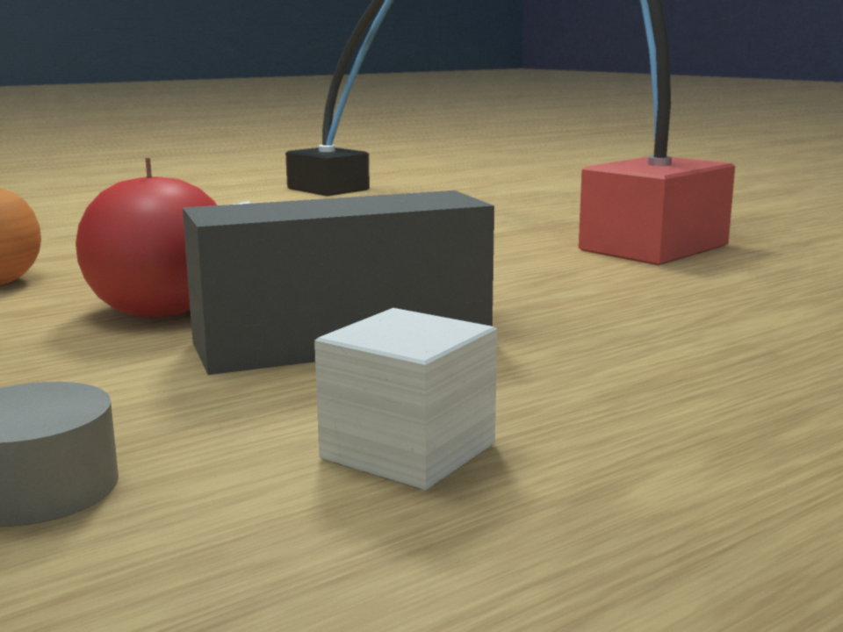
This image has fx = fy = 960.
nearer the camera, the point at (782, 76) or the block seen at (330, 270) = the block seen at (330, 270)
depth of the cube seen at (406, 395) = 306 millimeters
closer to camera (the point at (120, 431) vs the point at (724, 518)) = the point at (724, 518)
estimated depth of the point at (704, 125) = 1488 millimeters
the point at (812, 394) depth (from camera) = 394 millimeters
